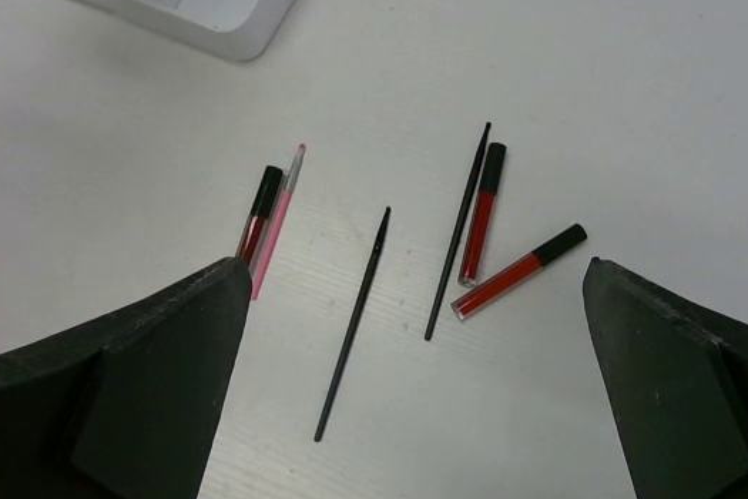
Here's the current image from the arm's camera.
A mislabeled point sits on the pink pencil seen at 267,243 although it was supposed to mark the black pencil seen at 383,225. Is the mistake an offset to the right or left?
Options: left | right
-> left
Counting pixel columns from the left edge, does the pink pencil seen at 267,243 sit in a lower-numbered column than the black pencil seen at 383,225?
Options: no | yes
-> yes
